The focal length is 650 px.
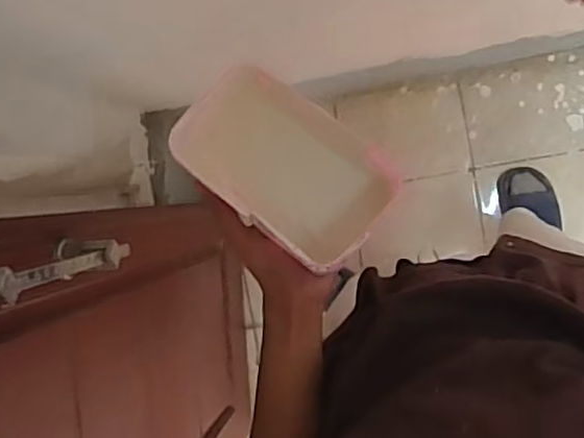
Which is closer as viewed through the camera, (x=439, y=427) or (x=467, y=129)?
(x=439, y=427)

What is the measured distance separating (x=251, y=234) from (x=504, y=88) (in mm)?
1124

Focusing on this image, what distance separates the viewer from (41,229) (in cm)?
70.6

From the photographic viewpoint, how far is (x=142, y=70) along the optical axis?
3.744 ft

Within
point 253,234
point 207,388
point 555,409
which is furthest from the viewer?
point 207,388

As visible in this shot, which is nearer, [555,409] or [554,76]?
[555,409]

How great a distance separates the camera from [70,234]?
29.69 inches

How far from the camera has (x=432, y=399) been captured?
0.432m

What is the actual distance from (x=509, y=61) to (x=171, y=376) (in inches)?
39.87

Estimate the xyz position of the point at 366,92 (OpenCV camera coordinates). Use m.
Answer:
(0.182, -0.309, 1.579)

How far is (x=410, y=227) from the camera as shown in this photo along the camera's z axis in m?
1.618

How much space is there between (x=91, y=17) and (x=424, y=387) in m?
0.828

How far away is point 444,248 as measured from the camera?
5.215 feet

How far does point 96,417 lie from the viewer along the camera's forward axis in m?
0.845

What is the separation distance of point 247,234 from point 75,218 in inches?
11.63

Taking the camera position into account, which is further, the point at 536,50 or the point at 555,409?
the point at 536,50

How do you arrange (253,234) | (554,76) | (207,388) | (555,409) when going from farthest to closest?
1. (554,76)
2. (207,388)
3. (253,234)
4. (555,409)

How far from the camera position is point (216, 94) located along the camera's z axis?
0.574 meters

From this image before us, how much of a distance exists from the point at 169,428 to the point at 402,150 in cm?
86.8

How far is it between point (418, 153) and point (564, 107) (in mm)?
344

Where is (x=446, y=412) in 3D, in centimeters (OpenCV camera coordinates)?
(9.9, 12.4, 41.5)

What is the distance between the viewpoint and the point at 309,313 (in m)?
0.570

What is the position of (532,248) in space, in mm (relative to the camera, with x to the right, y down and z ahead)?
(224, 28, 604)
